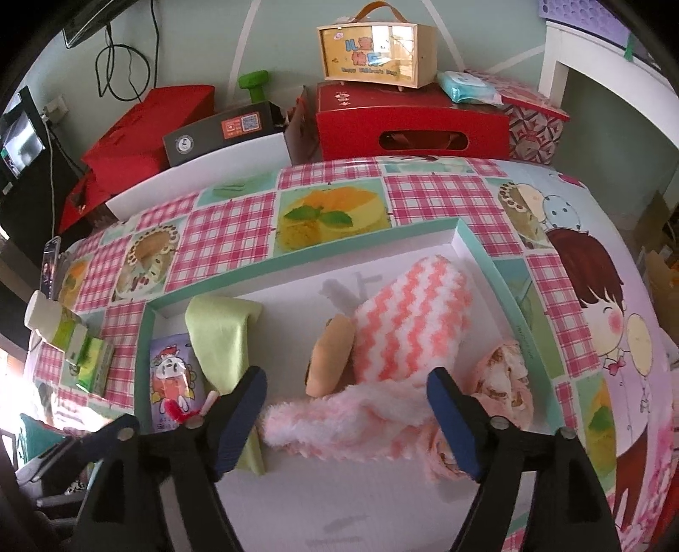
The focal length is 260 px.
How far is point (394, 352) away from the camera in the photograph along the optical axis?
145 millimetres

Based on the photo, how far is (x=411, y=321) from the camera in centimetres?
14.9

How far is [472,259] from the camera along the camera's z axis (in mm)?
192

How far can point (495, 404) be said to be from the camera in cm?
11.7

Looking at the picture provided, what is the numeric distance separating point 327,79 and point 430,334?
525 millimetres

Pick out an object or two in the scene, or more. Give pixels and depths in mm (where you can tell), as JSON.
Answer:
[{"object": "beige-pink scrunchie", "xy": [505, 382], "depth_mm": 126}, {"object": "pink zigzag towel", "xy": [408, 326], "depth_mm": 148}, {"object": "fluffy pink band", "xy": [339, 425]}, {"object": "green cloth", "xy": [220, 330], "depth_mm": 144}, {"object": "black box", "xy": [220, 131], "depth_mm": 291}, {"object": "wooden case", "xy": [377, 49]}]

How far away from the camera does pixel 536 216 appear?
0.225 metres

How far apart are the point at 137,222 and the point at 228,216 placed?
19.7cm

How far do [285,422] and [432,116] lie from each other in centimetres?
42.8

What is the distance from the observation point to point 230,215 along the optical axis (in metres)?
0.268

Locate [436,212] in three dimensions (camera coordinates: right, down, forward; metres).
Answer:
(0.092, -0.087, 0.239)

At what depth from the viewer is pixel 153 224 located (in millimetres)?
289

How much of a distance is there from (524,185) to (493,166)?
0.051m

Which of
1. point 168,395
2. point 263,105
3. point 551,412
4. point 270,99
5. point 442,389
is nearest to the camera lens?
point 442,389

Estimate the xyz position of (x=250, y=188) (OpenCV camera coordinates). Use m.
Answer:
(-0.116, -0.138, 0.288)

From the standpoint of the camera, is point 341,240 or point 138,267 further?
point 138,267

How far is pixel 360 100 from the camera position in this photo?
1.083 feet

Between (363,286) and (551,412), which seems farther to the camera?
(363,286)
